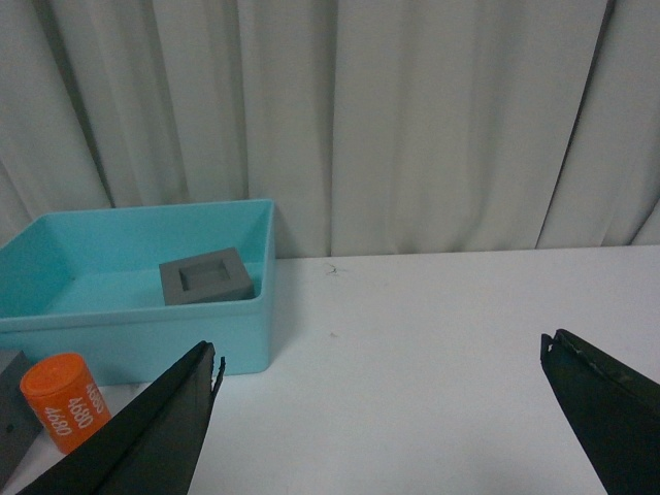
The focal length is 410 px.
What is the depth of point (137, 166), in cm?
53.1
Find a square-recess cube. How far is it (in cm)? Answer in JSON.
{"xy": [211, 277], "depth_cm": 46.6}
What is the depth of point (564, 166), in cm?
55.9
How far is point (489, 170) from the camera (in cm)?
56.1
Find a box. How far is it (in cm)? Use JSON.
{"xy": [80, 291], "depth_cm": 56.8}
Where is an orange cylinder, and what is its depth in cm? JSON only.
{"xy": [63, 394], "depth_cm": 32.5}
